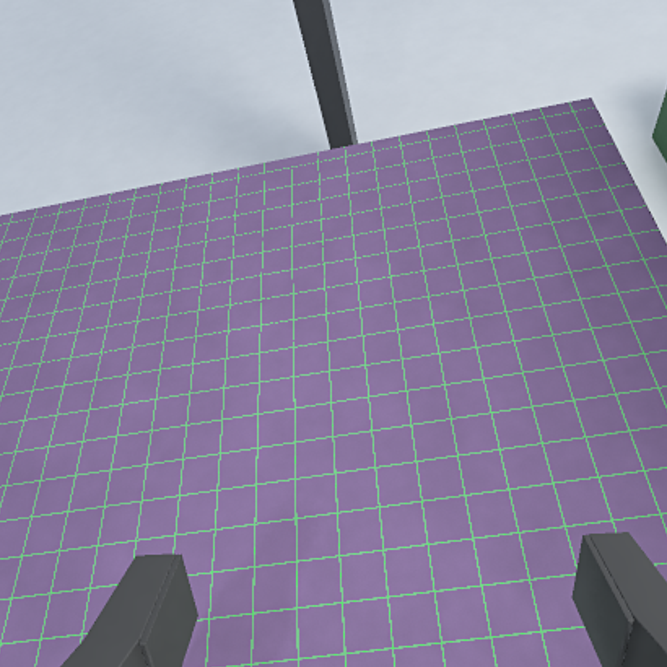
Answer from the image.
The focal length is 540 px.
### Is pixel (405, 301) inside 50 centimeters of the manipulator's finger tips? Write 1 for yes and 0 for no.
1

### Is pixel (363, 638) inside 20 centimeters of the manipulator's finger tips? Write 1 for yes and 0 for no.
0

